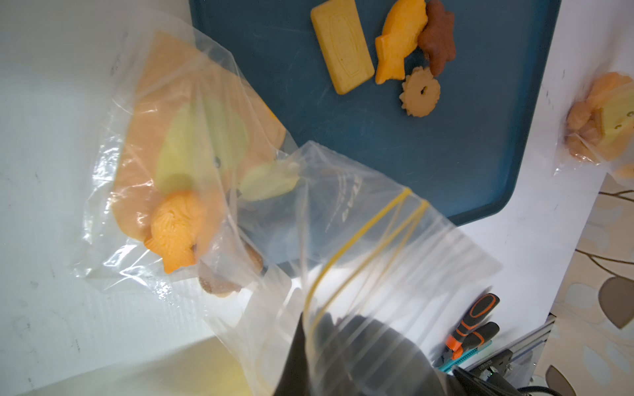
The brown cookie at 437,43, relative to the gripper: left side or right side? right
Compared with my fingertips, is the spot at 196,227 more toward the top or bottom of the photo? top
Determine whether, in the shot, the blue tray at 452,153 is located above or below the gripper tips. above
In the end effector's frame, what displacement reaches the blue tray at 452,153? right 6.1 inches, then up 0.6 inches, then forward 7.2 inches
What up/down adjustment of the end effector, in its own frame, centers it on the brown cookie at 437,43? up 4.4 inches
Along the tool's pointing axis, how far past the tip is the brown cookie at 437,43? 6.4 inches
